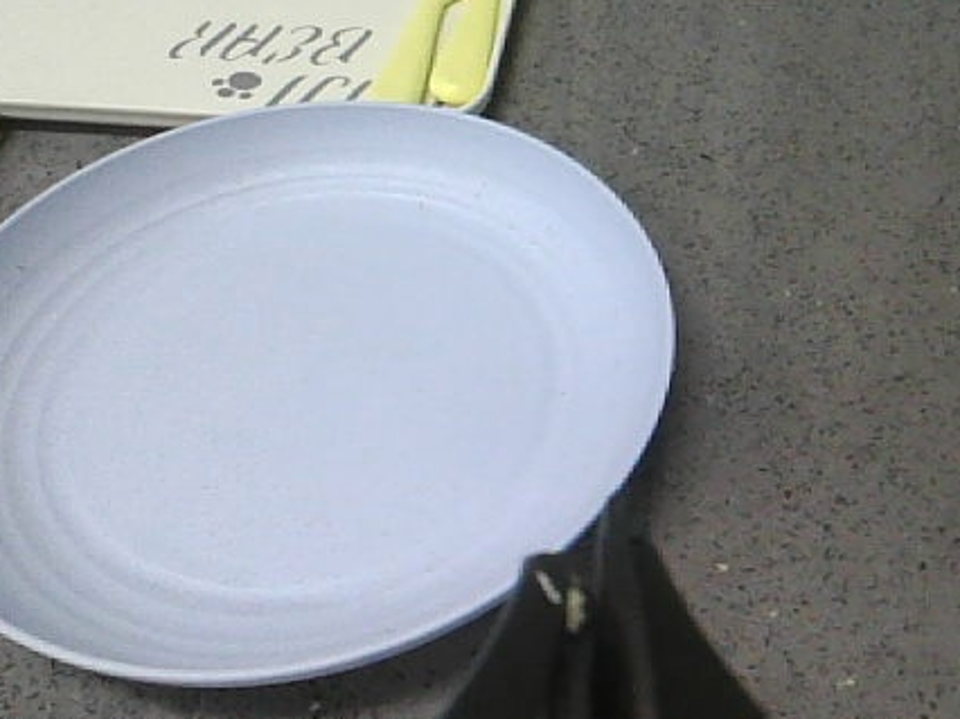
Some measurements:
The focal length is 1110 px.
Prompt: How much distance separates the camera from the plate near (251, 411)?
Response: approximately 34.9 cm

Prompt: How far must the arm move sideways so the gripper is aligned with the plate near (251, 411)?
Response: 10.5 cm left

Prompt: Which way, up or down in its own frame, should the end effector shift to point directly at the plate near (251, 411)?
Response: down

